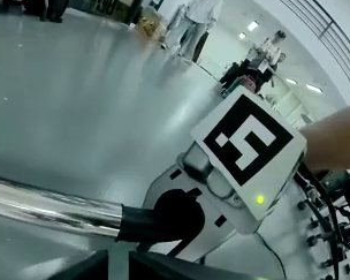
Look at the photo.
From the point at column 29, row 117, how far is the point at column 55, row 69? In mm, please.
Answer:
275 mm
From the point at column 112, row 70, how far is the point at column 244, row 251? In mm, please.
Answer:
811 mm
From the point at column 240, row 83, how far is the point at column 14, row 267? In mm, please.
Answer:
2787 mm
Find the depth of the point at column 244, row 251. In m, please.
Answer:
0.438 m
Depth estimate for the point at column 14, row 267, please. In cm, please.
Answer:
10.6 cm
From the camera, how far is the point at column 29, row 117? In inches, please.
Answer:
10.5 in
